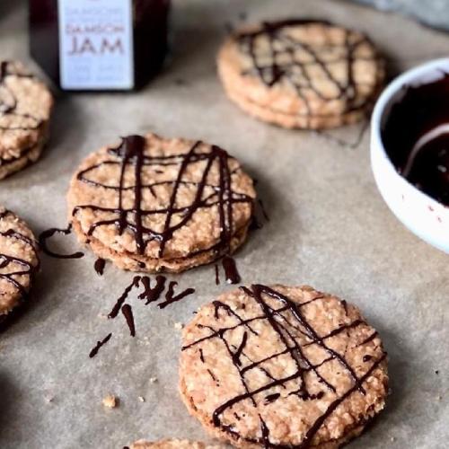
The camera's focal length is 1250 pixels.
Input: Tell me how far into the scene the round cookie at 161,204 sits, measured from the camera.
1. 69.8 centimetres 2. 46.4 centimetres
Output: 2
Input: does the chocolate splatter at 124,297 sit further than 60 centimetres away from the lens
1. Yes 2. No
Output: 2
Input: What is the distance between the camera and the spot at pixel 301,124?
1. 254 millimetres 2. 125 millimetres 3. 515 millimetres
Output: 3
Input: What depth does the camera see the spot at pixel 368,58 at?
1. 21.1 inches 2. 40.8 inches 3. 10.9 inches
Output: 1
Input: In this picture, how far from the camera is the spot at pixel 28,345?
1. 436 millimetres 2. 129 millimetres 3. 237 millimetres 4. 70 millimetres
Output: 1
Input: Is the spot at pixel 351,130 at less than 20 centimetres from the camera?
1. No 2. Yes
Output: 1
